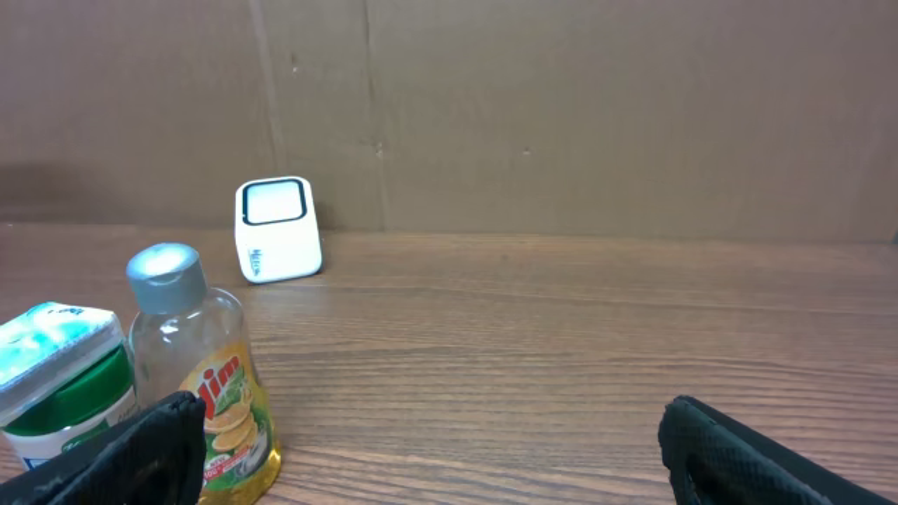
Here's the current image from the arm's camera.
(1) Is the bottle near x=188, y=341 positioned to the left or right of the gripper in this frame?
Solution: left
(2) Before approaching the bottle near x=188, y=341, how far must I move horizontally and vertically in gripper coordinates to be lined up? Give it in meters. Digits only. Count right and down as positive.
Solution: -0.129, 0.064
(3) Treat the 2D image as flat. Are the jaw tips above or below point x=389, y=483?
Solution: above
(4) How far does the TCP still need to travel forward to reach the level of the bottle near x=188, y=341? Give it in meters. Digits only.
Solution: 0.114
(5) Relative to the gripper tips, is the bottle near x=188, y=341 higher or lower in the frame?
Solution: higher
